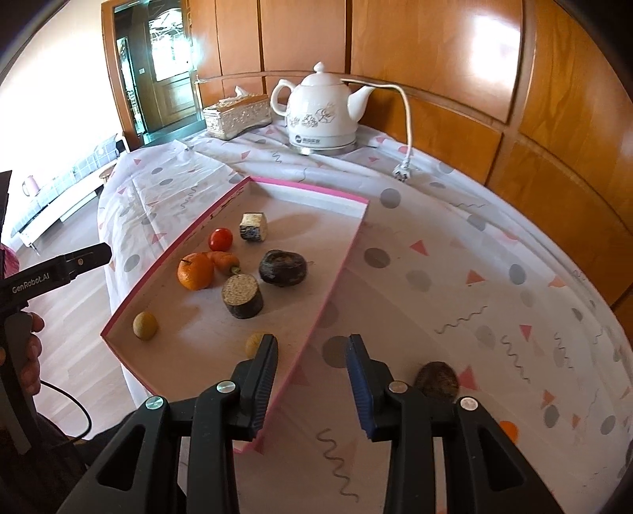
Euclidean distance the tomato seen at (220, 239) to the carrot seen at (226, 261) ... 4 cm
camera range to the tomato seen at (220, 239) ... 27 cm
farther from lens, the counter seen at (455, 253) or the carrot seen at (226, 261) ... the counter
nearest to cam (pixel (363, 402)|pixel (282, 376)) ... pixel (363, 402)
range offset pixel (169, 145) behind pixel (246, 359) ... 39 cm
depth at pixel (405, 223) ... 31 cm
